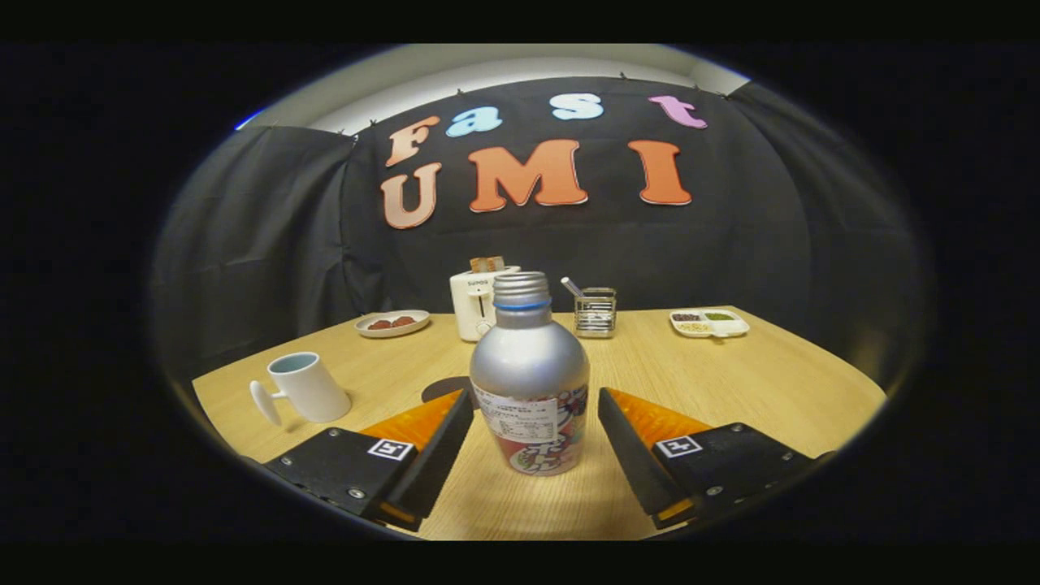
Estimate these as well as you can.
[request] Give a pixel on a white toaster, and its distance along the optical axis in cm.
[reply] (476, 305), 53.3 cm
[request] What's the distance from my viewpoint to the dark round coaster?
[reply] 36.1 cm or so.
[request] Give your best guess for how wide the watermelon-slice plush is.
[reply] I'd need a view that shows the watermelon-slice plush, and this one doesn't.
[request] How wide is the bottle from the gripper's point of view?
[reply] About 7.2 cm.
[request] Find the divided tray and give the pixel.
[reply] (710, 322)
